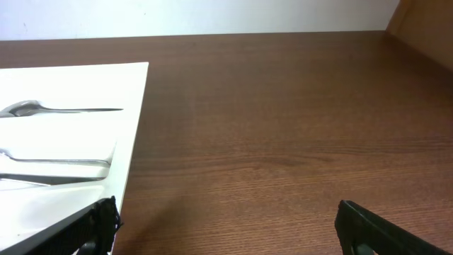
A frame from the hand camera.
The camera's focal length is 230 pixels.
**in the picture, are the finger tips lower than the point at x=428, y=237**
No.

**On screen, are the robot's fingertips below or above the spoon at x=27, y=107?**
In the picture, the robot's fingertips are below the spoon at x=27, y=107.

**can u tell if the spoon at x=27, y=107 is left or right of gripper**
I'm going with left.

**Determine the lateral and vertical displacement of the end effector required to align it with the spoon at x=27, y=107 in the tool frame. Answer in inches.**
You'd move 11.9in to the left and 1.8in down.

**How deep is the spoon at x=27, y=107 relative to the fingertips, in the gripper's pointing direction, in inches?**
Looks like 10.0in.

